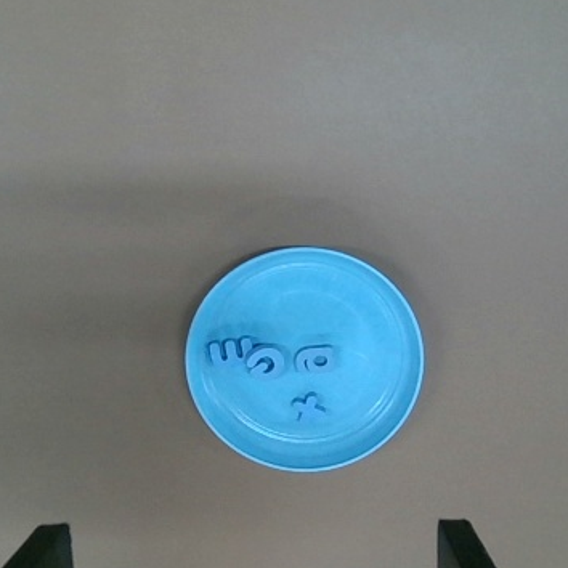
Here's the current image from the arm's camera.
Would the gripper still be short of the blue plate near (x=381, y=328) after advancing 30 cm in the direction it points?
Yes.
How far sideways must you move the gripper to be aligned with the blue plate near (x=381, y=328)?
3.4 in to the right, approximately.
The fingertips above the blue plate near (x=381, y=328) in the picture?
No.
